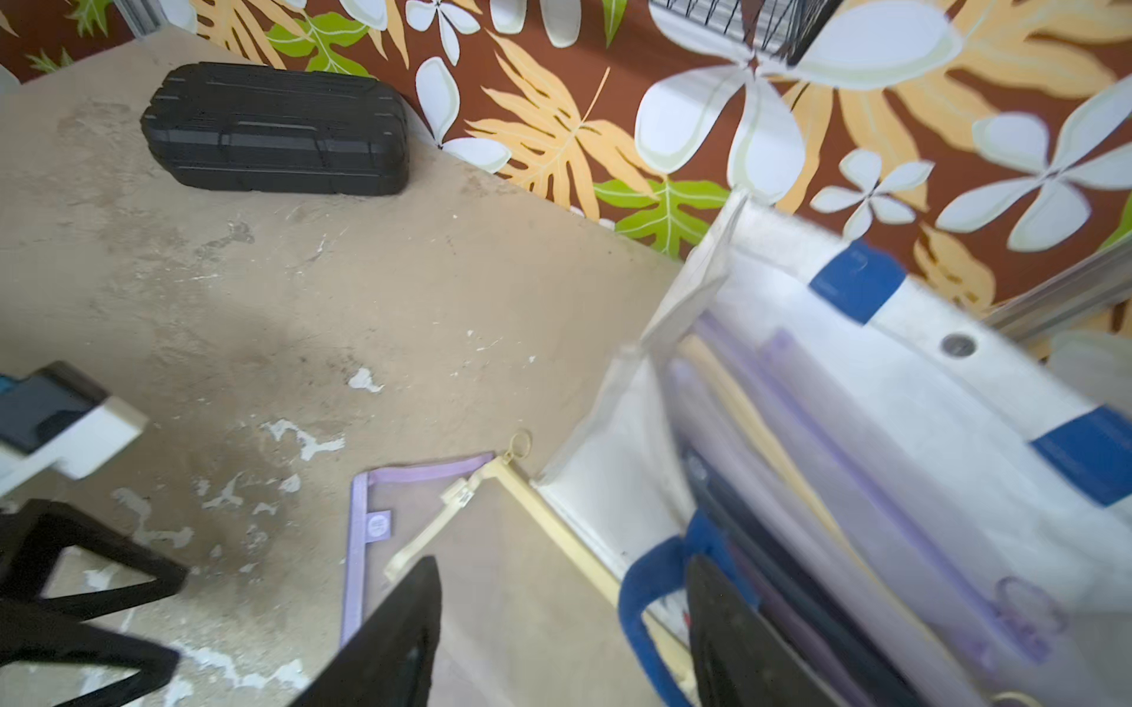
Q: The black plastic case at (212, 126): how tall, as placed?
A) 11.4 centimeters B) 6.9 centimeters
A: B
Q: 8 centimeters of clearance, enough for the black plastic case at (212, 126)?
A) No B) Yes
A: A
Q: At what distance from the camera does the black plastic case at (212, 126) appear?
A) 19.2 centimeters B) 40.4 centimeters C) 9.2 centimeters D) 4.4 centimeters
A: B
